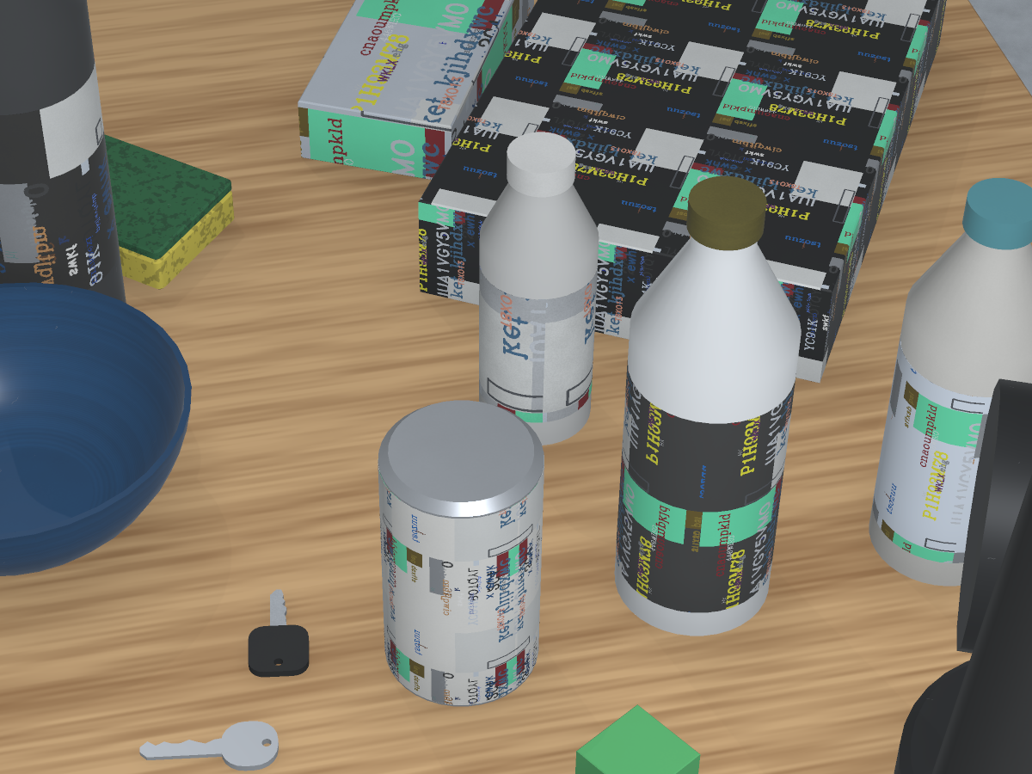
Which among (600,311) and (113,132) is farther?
(113,132)

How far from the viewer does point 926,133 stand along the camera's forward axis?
129.1cm

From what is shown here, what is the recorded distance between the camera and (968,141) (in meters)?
1.29

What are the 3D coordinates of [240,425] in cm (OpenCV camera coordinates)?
(-13.1, 1.8, 111.3)

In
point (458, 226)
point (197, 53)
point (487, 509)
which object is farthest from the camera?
point (197, 53)

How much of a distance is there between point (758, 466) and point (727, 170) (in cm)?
25.2

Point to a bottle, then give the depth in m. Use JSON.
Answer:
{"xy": [953, 383], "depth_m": 0.964}

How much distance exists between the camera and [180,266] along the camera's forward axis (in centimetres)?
119.0

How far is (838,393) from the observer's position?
113.5 cm

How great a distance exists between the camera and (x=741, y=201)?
0.90 metres

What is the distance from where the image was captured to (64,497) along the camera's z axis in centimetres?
107.0

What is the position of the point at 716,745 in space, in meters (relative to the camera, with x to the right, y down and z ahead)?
(0.084, 0.149, 0.975)

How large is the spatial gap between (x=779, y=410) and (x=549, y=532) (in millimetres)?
160

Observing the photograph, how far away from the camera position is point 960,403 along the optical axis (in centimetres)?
97.0

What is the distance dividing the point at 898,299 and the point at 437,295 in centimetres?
23.3

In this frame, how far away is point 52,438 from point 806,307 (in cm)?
36.0

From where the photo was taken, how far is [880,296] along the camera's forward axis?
1.19 m

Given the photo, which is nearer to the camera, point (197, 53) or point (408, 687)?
point (408, 687)
